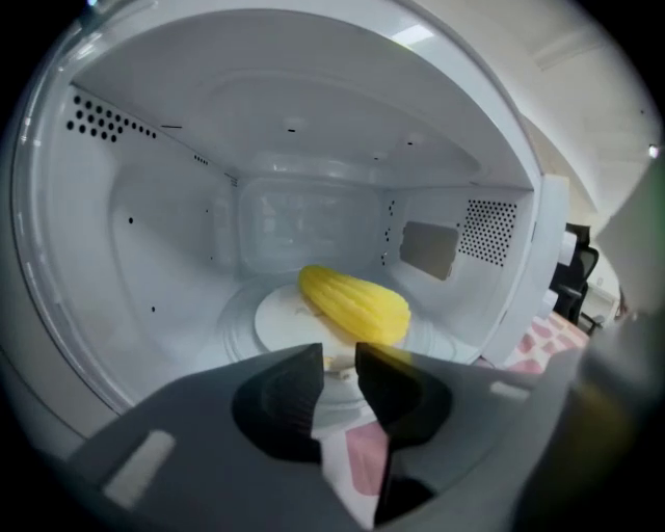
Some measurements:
Taking depth into account, what's the distance between the spot at 277,202 and the spot at 274,215? -> 2.5 centimetres
Please tell me the depth of the spot at 447,231 as seen from the camera. -> 18.0 centimetres
Depth-wise, the spot at 224,336 or the spot at 277,202: which comes first? -> the spot at 224,336
Which would the camera see as farther away: the spot at 451,218 or the spot at 293,183? -> the spot at 293,183
i need the depth for the spot at 274,215 -> 26.6 centimetres
